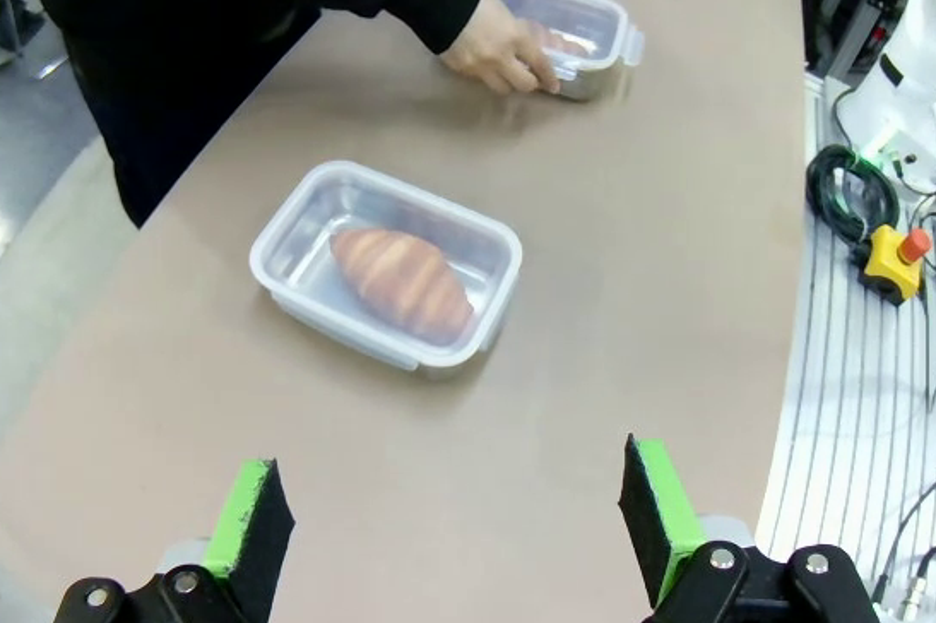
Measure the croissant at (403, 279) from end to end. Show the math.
Physical span: about 13.1 cm
Edge pixels: (330, 243), (471, 314)
Apparent span = sqrt((471 - 330)^2 + (314 - 243)^2) = 158 px
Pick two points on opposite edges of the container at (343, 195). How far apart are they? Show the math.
Physical span: about 19.8 cm
Edge pixels: (270, 220), (501, 316)
Apparent span = sqrt((501 - 270)^2 + (316 - 220)^2) = 250 px
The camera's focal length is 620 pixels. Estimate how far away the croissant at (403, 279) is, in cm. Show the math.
Distance from the camera = focal length * physical span / apparent span = 620 * 13.1 / 158 = 51.4 cm
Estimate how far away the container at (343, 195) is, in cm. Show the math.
Distance from the camera = focal length * physical span / apparent span = 620 * 19.8 / 250 = 49.1 cm
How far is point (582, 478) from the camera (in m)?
0.45
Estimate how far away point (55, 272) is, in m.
1.54
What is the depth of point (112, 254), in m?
1.58
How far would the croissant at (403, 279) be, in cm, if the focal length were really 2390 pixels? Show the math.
Distance from the camera = focal length * physical span / apparent span = 2390 * 13.1 / 158 = 198.2 cm
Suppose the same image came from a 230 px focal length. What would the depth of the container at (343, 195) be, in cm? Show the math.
Distance from the camera = focal length * physical span / apparent span = 230 * 19.8 / 250 = 18.2 cm
